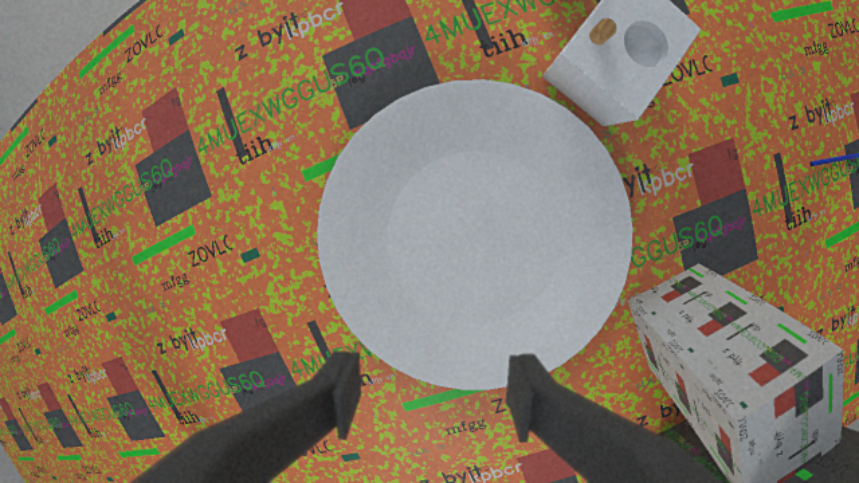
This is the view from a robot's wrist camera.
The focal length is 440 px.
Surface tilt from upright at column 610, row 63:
90°
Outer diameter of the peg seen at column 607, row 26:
0.4 inches
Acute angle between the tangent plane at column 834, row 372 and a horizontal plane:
0°
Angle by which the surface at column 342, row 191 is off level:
27°
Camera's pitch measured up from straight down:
13°
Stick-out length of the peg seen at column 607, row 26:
0.8 inches
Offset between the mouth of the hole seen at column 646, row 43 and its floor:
0.4 inches
